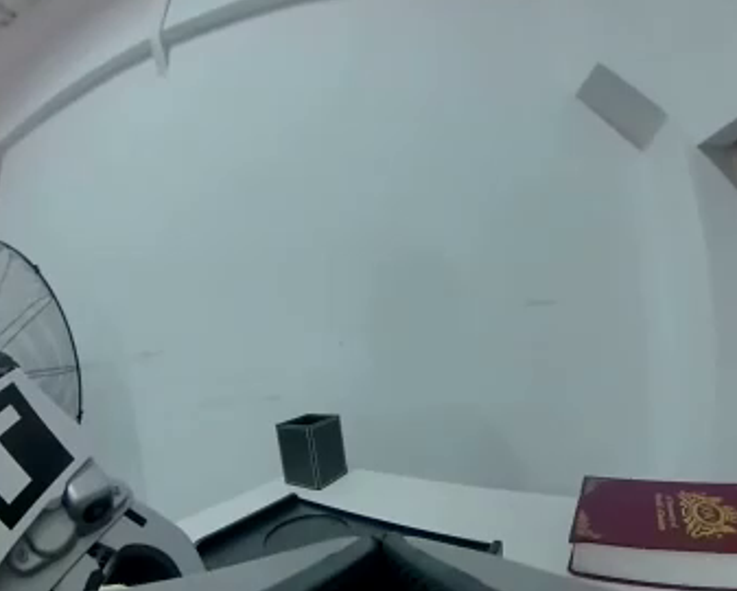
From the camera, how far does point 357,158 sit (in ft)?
3.122

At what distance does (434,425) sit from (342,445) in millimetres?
280

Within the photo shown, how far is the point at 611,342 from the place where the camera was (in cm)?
78.4

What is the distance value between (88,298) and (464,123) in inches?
55.05

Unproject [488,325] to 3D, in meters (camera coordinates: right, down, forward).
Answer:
(0.316, 0.071, 0.835)

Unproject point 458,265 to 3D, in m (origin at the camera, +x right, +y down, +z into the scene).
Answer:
(0.237, -0.082, 0.869)

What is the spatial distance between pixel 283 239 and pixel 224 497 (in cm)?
81.1

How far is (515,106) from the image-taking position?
0.921 m

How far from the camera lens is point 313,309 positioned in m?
0.902

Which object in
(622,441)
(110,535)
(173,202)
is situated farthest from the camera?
(173,202)

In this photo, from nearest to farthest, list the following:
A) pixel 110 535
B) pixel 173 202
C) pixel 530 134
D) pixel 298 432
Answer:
1. pixel 110 535
2. pixel 298 432
3. pixel 530 134
4. pixel 173 202

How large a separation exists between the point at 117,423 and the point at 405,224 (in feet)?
3.828

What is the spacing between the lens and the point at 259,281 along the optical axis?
36.86 inches

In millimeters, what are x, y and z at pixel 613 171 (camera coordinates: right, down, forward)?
(722, -400, 855)

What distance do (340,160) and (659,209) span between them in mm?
946

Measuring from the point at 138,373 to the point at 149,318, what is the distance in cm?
18.8

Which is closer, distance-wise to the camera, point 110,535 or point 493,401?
point 110,535

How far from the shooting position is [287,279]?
925mm

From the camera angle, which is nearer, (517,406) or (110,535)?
(110,535)

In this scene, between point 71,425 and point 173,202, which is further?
point 173,202

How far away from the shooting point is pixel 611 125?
2.871 feet

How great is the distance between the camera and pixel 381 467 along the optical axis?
815mm

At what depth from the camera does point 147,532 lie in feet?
0.510
